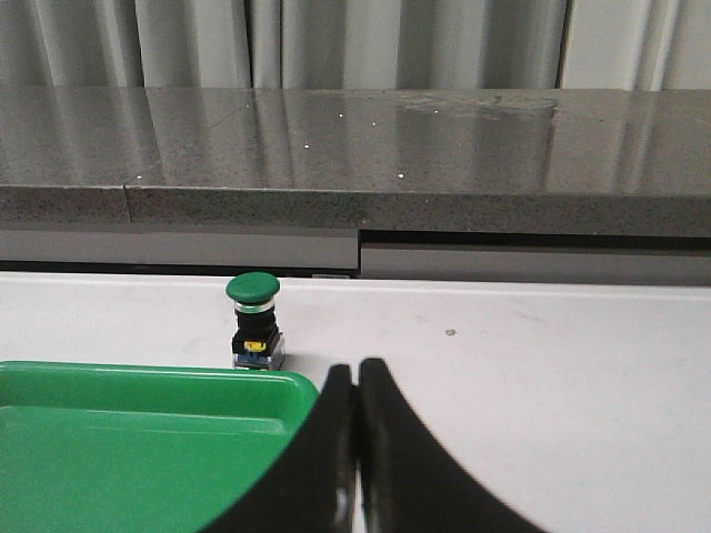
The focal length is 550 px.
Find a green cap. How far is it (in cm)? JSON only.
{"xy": [252, 288], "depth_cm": 38.8}
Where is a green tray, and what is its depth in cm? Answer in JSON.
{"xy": [112, 449], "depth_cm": 35.4}
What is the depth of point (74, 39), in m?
0.991
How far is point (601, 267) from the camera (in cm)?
54.2
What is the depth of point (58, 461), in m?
0.344
